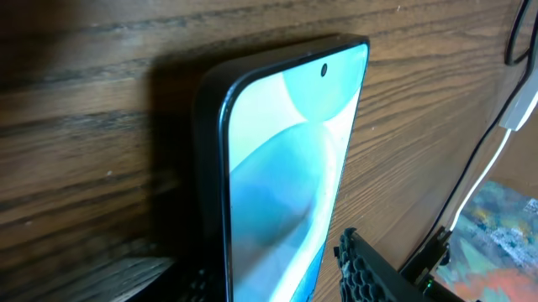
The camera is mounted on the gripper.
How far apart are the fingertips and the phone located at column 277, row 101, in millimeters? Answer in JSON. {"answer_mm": 56}
